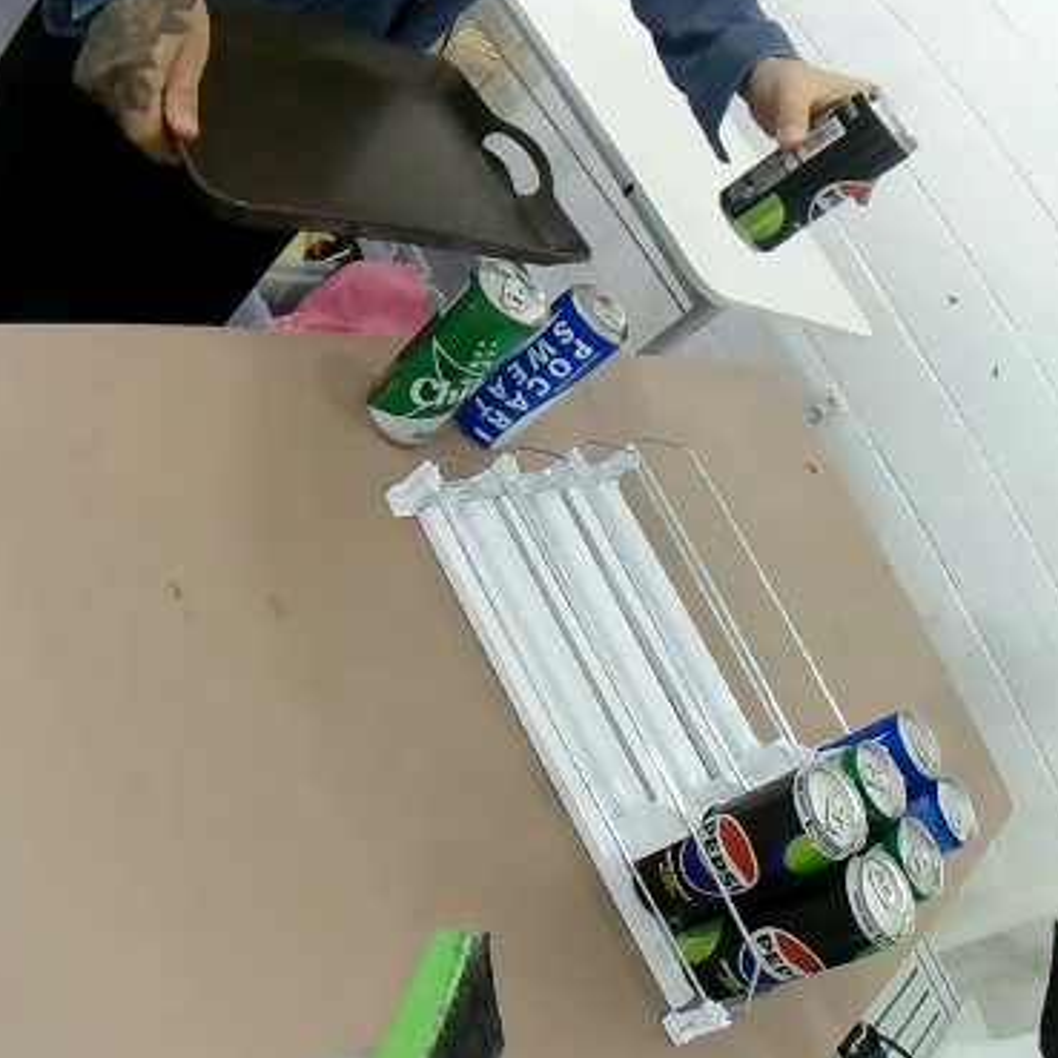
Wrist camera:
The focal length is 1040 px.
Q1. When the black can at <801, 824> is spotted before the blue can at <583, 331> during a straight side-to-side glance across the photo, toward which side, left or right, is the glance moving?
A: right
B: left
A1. B: left

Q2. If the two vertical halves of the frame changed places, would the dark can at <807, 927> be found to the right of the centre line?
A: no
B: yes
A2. A: no

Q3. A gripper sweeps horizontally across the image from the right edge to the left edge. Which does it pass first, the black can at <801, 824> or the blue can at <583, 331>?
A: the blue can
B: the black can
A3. B: the black can

